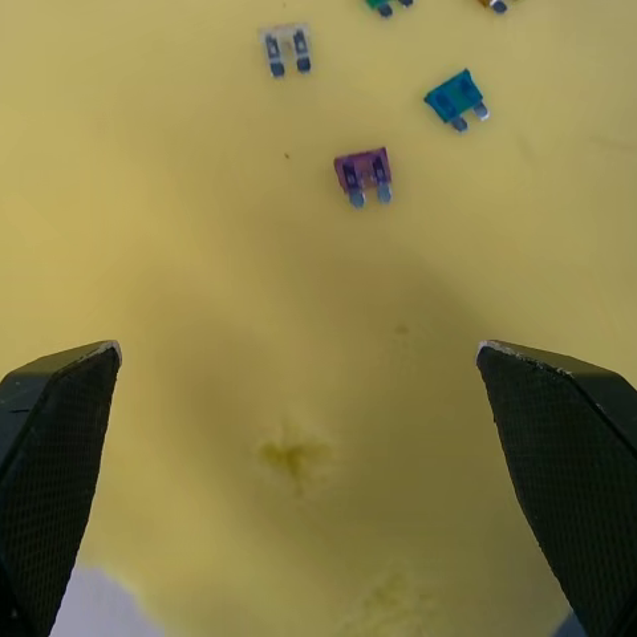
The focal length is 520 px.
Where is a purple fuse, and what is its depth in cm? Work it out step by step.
Pixel: (360, 171)
Edge pixels: (340, 184), (390, 174)
Span in pixels = sqrt((390 - 340)**2 + (184 - 174)**2) = 51 px
Physical span ~ 1.7 cm
Distance from the camera = focal length * physical span / span in pixels = 520 * 1.7 / 51 = 17.3 cm
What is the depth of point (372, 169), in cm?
17.5
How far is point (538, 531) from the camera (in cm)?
8.2
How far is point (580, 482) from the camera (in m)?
0.071
